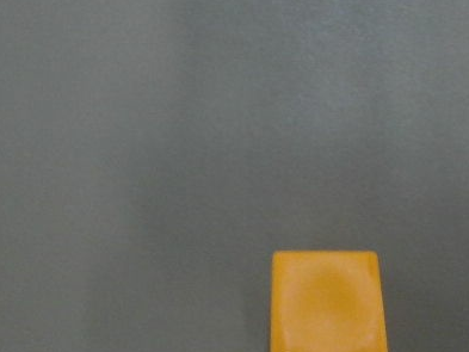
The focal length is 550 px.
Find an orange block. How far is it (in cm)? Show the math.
Position in the image: (327, 315)
Opposite edges: (271, 323), (384, 323)
Size in the image = 384 − 271 = 113 px
Physical size ≈ 3.1 cm
Distance = focal length × physical size ÷ size in the image = 550 × 3.1 ÷ 113 = 15.1 cm
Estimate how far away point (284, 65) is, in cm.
20.8
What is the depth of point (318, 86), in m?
0.205
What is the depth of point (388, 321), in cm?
18.2
